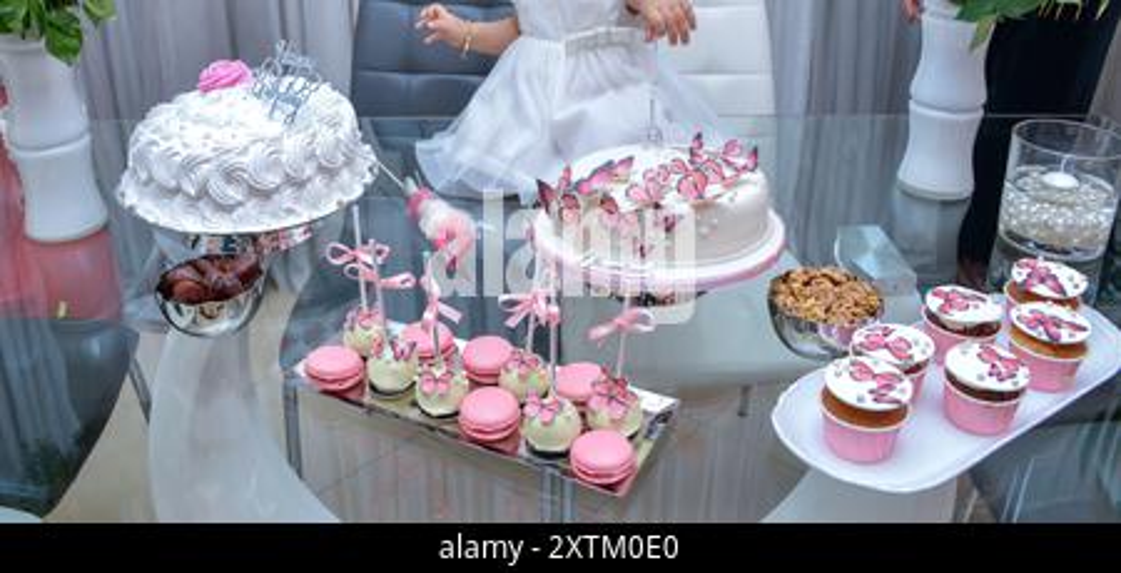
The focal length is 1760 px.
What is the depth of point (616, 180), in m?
1.768
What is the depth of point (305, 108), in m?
1.745
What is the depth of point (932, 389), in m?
1.591
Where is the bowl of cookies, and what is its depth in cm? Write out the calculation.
Pixel: (820, 310)
Edges: (770, 315), (883, 305)
Size in pixels = √((883 − 770)² + (315 − 305)²) = 113 px
Real size ≈ 10.8 cm
Depth = focal length × real size ÷ size in pixels = 1760 × 10.8 ÷ 113 = 168.2 cm
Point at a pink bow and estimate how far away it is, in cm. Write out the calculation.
Pixel: (377, 277)
Edges: (345, 270), (414, 285)
Size in pixels = √((414 − 345)² + (285 − 270)²) = 71 px
Real size ≈ 6.9 cm
Depth = focal length × real size ÷ size in pixels = 1760 × 6.9 ÷ 71 = 171.0 cm
